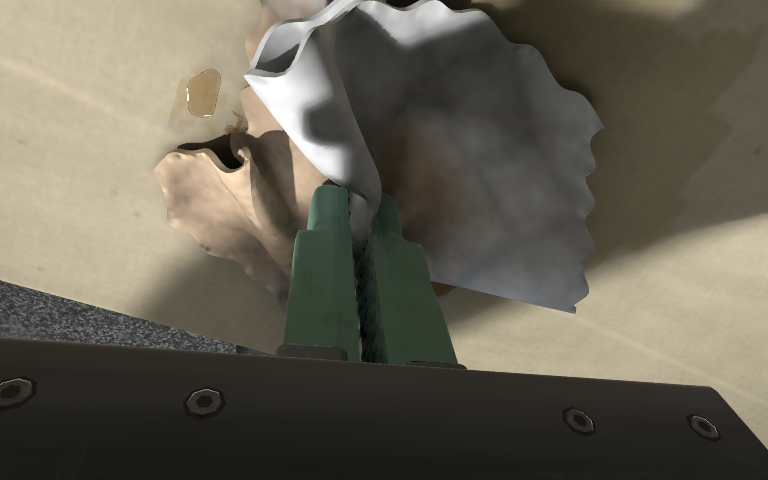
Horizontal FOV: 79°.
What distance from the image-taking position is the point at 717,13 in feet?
0.436

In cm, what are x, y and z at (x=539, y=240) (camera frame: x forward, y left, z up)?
(13.8, -4.6, 0.0)

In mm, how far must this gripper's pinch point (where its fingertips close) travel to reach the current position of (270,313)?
53

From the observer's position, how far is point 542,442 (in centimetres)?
6.1

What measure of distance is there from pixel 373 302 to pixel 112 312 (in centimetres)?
117.9

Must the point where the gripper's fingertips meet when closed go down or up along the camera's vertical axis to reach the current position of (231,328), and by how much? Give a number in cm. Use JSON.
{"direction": "down", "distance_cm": 4.2}

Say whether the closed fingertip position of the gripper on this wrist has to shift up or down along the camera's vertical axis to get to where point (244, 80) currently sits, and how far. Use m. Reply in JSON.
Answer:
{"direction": "up", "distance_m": 0.037}

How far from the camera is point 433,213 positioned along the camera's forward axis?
14.9cm

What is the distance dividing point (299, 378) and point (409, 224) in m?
0.096

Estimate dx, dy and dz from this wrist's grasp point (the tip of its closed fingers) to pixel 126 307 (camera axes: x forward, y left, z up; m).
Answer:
(0.016, 0.082, -0.032)

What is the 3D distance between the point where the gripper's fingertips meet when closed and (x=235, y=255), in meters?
0.042

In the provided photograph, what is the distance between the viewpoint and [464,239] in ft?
0.471

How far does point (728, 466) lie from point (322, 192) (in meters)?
0.110

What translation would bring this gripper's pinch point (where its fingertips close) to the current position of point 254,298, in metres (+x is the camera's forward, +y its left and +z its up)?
(0.019, 0.037, -0.030)

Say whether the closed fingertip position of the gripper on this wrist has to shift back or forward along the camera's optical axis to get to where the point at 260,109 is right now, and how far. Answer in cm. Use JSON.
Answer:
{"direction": "back", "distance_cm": 1.9}

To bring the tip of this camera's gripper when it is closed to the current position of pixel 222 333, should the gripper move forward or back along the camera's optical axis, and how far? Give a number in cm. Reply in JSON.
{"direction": "forward", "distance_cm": 2.6}

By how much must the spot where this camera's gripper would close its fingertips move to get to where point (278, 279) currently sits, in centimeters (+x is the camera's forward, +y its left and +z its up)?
(0.9, 2.6, -2.2)

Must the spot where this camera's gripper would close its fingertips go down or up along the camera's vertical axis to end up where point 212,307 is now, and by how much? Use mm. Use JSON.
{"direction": "down", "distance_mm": 33}

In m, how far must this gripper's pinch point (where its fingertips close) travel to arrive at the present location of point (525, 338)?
0.096

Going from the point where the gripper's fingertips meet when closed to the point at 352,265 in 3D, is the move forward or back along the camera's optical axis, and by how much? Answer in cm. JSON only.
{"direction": "back", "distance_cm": 4.2}
